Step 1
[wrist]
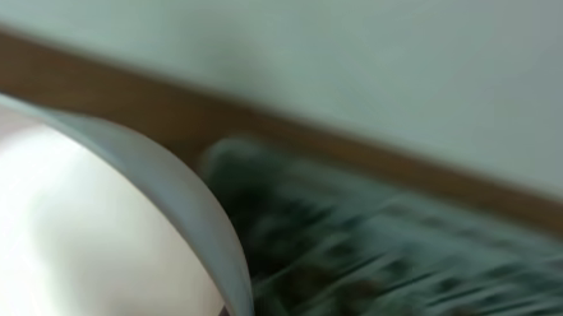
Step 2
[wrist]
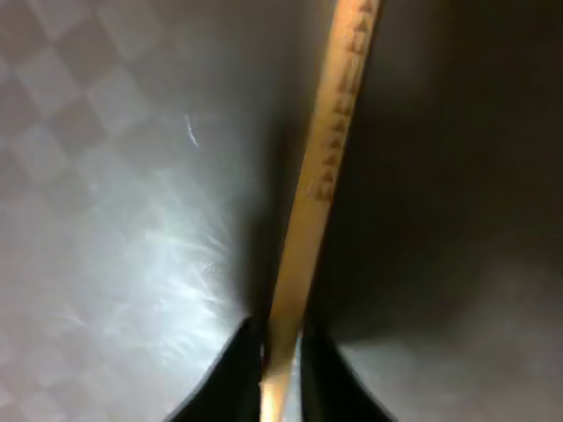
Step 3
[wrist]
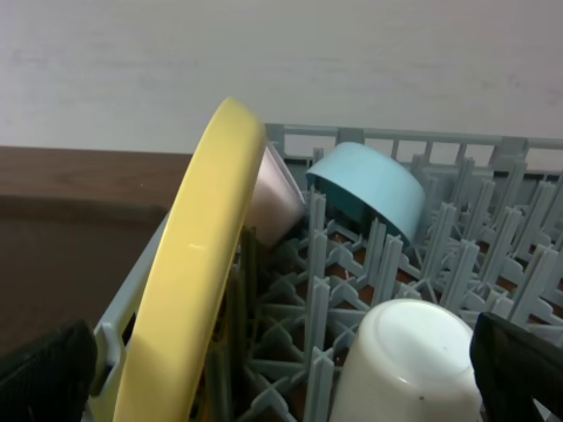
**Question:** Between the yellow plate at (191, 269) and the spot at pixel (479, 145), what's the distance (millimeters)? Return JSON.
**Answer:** {"estimate_mm": 443}

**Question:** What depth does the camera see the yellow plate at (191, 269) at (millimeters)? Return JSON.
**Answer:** {"estimate_mm": 131}

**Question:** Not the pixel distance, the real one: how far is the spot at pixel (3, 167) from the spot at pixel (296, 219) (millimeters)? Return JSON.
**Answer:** {"estimate_mm": 484}

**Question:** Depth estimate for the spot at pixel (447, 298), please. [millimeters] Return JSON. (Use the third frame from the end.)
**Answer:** {"estimate_mm": 421}

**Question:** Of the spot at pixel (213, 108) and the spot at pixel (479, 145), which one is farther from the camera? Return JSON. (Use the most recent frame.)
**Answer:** {"estimate": "spot at pixel (213, 108)"}

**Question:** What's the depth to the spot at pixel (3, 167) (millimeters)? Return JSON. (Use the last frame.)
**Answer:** {"estimate_mm": 561}

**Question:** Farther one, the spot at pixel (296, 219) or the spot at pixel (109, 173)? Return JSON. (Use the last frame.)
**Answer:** {"estimate": "spot at pixel (109, 173)"}

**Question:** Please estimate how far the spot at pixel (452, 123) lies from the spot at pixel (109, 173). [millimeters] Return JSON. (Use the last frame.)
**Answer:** {"estimate_mm": 521}

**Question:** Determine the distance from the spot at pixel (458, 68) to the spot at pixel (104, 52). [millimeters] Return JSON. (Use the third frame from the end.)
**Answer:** {"estimate_mm": 369}

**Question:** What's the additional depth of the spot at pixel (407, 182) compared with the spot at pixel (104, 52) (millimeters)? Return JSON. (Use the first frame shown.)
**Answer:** {"estimate_mm": 71}

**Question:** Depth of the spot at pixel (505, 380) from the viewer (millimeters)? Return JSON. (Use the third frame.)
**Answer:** {"estimate_mm": 83}

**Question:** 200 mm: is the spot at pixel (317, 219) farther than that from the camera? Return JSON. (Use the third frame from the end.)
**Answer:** {"estimate": true}

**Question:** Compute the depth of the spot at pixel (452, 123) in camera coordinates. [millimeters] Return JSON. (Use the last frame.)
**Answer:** {"estimate_mm": 587}

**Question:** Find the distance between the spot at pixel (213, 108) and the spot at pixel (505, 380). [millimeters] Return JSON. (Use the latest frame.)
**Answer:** {"estimate_mm": 555}

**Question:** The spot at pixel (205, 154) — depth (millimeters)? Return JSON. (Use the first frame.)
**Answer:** {"estimate_mm": 432}

